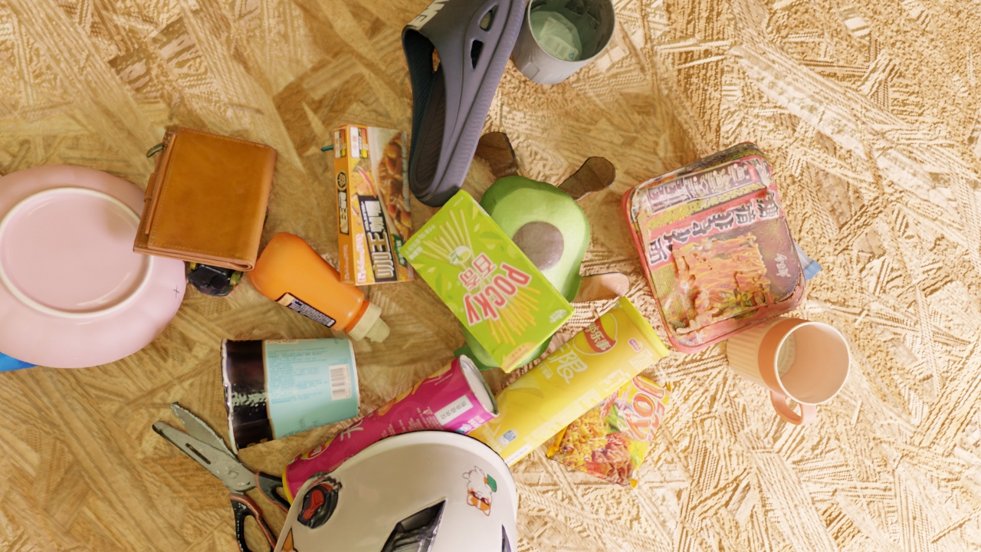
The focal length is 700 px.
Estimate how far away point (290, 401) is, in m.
0.63
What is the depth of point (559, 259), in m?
0.66
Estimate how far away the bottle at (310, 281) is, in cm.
69.8
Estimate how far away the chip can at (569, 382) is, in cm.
70.7
